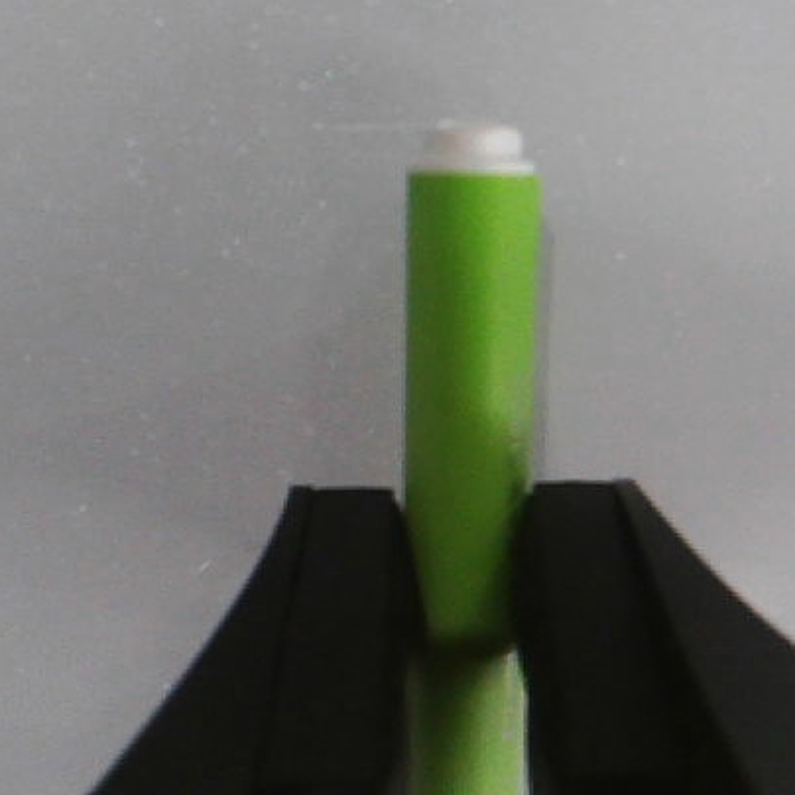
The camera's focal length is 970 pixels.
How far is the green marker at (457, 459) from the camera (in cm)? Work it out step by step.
True size ≈ 1.4 cm
Edge pixels: (403, 459), (533, 461)
Size in pixels = √((533 − 403)² + (461 − 459)²) = 130 px
Distance = focal length × true size / size in pixels = 970 × 1.4 / 130 = 10.4 cm
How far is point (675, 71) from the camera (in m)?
0.12
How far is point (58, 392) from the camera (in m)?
0.13
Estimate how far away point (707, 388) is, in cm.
12.4
